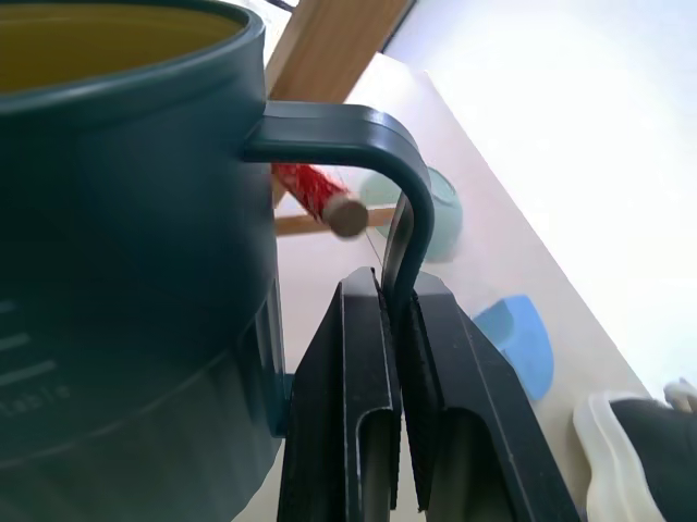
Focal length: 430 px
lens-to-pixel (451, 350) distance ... 7 centimetres.
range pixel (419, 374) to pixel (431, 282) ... 2 centimetres.
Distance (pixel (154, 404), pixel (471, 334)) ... 5 centimetres.
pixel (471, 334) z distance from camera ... 7 centimetres.
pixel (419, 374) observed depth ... 7 centimetres.
